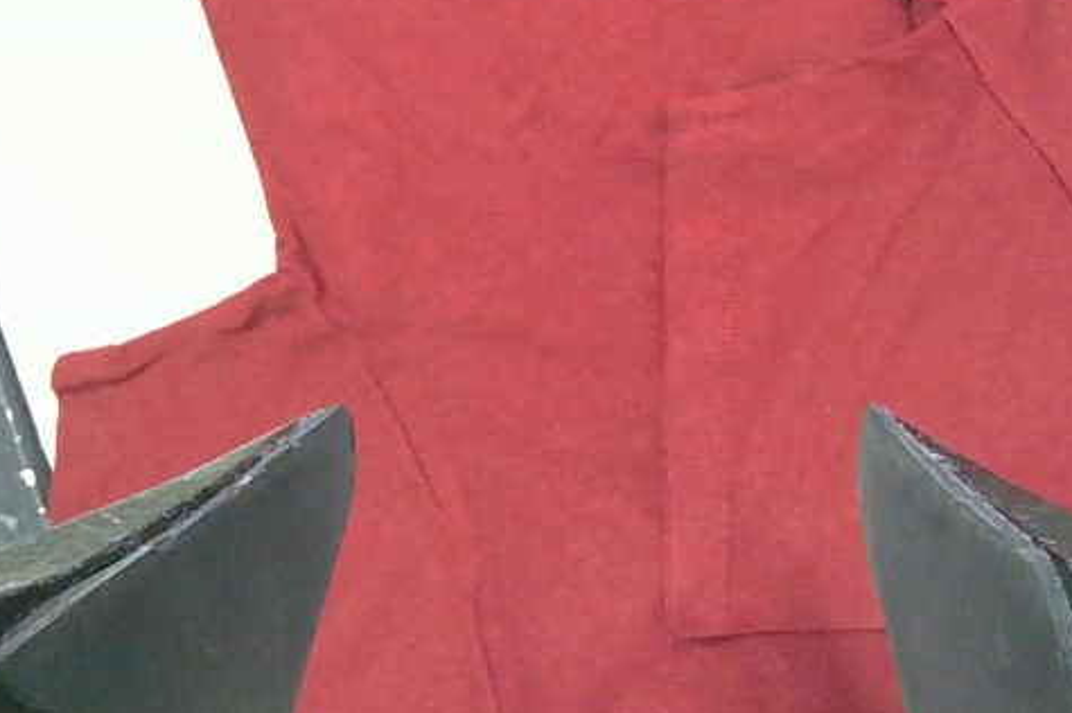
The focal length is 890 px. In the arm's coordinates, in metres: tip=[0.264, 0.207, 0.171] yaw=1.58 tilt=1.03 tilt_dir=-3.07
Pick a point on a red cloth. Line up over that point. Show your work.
Red cloth: pixel (696, 122)
Where the gripper would land: (665, 444)
Error right in the image ~ 0.011 m
Error up in the image ~ 0.114 m
Image right, in the arm's axes = (cos(yaw), sin(yaw)) = (cos(1.58), sin(1.58)) = (-0.009, 1.000)
Image up, in the arm's axes = (-sin(yaw), cos(yaw)) = (-1.000, -0.009)
Move = error right * image right + error up * image up = 0.011 * (-0.009, 1.000) + 0.114 * (-1.000, -0.009) = (-0.114, 0.010) m
Target = tip + move = (0.264, 0.207) + (-0.114, 0.010) = (0.150, 0.217) m
Distance to move = sqrt((-0.114)**2 + 0.010**2) = 0.114 m
Lined up already (within 0.02 m)? 0.114 >= 0.02, so no
